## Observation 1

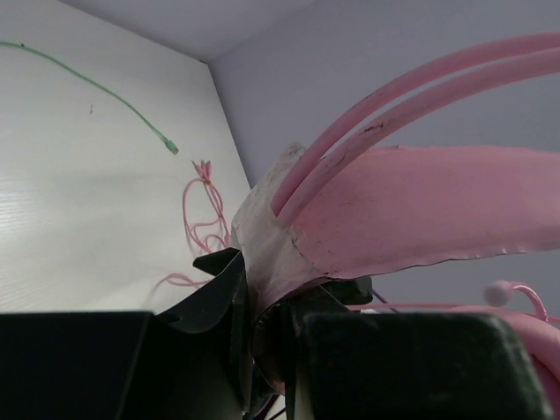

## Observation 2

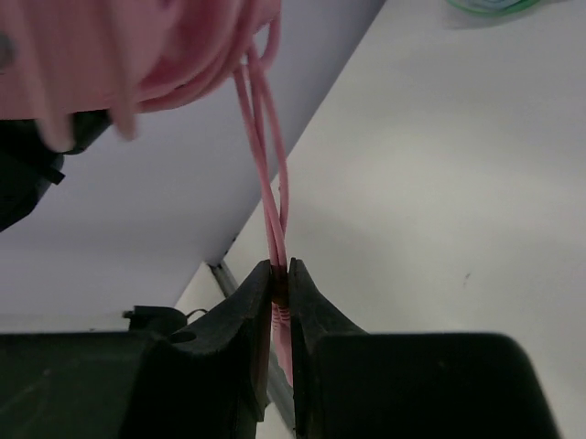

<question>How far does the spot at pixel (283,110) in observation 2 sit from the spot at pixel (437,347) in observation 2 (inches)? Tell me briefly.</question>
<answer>Straight line: 27.9 inches.</answer>
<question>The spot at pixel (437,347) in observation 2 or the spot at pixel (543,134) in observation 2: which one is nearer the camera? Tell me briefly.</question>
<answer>The spot at pixel (437,347) in observation 2.</answer>
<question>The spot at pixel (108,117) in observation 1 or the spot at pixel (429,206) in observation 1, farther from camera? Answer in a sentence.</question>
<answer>That's the spot at pixel (108,117) in observation 1.</answer>
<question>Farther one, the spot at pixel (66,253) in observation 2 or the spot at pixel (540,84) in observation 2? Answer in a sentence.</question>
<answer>My answer is the spot at pixel (66,253) in observation 2.</answer>
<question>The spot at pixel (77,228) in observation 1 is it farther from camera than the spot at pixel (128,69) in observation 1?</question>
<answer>no</answer>
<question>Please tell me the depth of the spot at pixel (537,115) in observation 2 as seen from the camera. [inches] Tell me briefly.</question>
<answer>Approximately 12.3 inches.</answer>
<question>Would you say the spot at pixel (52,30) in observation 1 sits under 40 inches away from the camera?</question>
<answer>yes</answer>
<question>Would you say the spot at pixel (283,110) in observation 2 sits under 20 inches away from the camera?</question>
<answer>no</answer>
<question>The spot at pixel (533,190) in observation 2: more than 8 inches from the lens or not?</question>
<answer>yes</answer>
